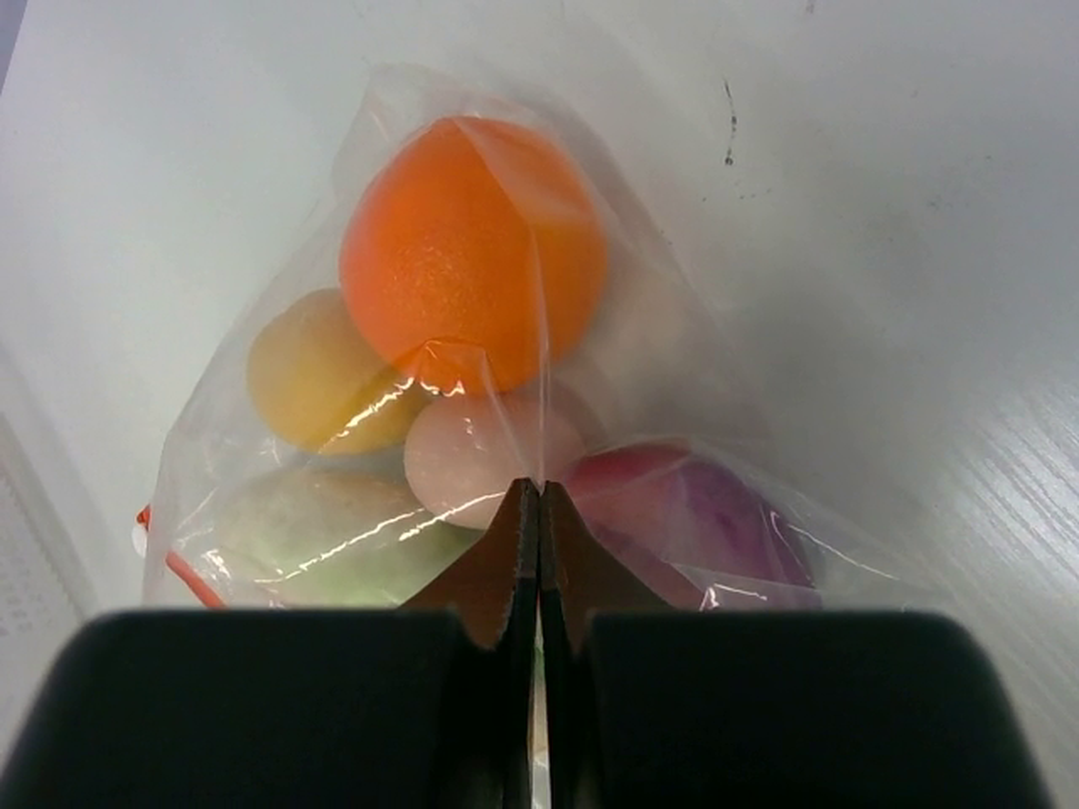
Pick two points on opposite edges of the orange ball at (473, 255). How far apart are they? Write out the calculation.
Actual span ≈ 6.9 cm
Edge pixels: (382, 174), (573, 344)
Apparent span = sqrt((573 - 382)^2 + (344 - 174)^2) = 256 px
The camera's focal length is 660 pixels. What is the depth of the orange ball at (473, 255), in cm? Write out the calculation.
Distance from the camera = focal length * actual span / apparent span = 660 * 6.9 / 256 = 17.8 cm
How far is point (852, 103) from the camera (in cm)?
17.2
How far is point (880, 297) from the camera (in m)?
0.173
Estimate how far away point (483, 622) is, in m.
0.073
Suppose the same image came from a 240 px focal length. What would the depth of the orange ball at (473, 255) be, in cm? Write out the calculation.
Distance from the camera = focal length * actual span / apparent span = 240 * 6.9 / 256 = 6.5 cm
